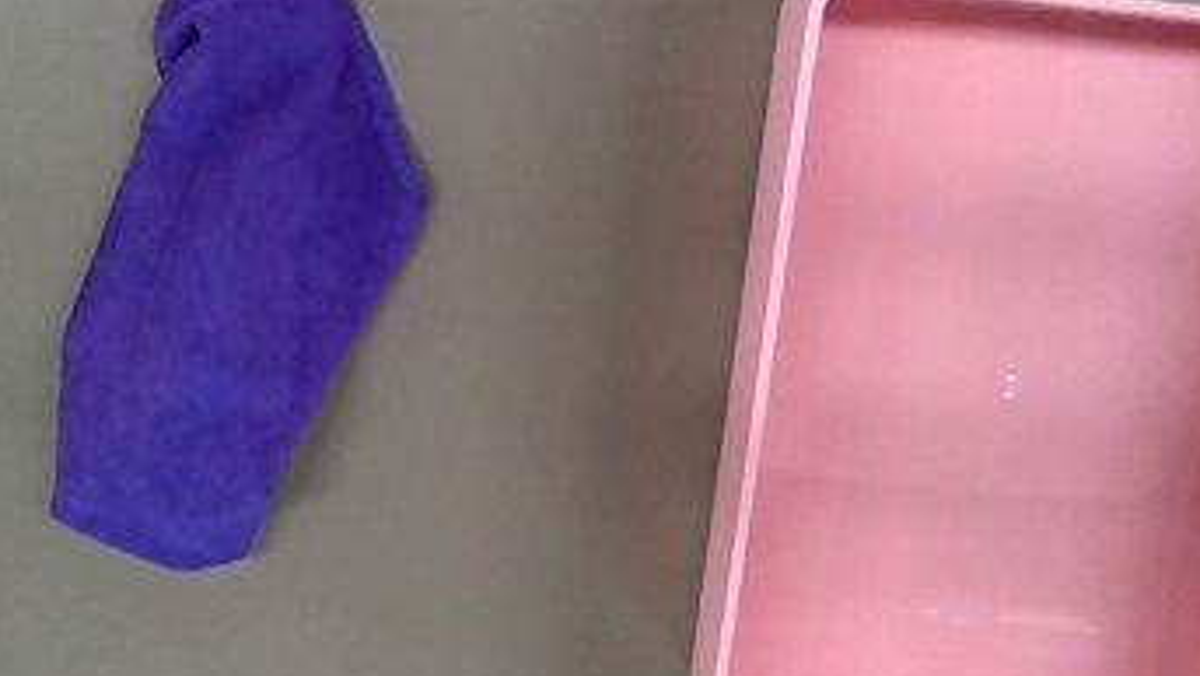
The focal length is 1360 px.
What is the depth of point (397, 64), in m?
0.513
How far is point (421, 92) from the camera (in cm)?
51.6
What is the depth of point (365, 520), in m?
0.561
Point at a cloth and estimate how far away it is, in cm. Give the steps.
Pixel: (236, 306)
Edge pixels: (105, 216), (384, 297)
Span in pixels = √((384 − 105)² + (297 − 216)²) = 291 px
Physical span ≈ 11.1 cm
Distance = focal length × physical span / span in pixels = 1360 × 11.1 / 291 = 51.9 cm
